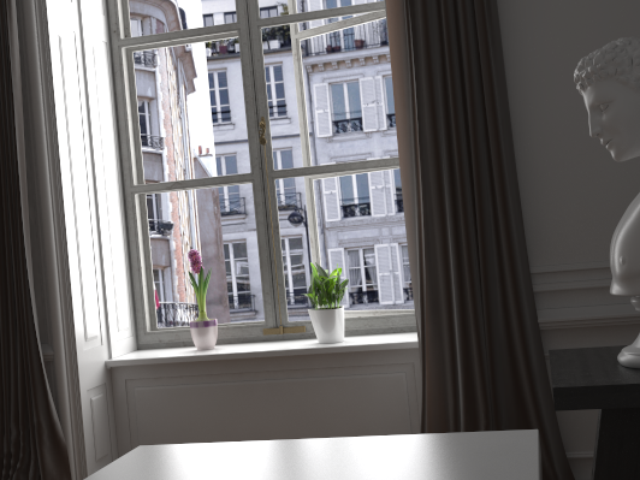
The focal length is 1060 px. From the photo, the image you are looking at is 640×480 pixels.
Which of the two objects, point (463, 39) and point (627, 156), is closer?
point (627, 156)

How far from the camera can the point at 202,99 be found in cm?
802

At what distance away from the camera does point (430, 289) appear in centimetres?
420

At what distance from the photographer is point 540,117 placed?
419cm

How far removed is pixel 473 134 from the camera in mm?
4091

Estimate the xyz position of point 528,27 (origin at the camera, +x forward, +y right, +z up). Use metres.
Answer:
(4.19, 0.81, 0.83)

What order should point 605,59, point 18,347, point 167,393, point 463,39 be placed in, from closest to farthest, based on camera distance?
point 605,59 < point 463,39 < point 18,347 < point 167,393

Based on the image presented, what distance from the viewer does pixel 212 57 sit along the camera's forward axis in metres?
8.01

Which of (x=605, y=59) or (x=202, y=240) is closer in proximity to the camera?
(x=605, y=59)

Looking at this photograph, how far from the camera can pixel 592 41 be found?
4142mm

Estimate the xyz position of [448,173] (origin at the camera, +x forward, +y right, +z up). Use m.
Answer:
(4.17, 0.50, 0.26)

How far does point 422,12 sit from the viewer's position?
4112 mm

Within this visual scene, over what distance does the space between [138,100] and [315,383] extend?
3.92 metres

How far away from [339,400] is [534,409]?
0.97 m

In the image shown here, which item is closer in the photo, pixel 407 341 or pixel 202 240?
pixel 407 341

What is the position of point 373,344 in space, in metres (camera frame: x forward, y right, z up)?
(4.64, 0.23, -0.45)

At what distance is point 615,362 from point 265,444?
124 centimetres

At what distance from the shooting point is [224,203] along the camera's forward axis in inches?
316

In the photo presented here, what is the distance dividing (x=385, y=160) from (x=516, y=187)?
942mm

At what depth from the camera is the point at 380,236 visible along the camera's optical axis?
7.91 m

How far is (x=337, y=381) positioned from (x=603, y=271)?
126 cm

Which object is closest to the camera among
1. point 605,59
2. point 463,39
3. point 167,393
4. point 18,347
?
point 605,59

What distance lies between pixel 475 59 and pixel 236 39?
13.6ft
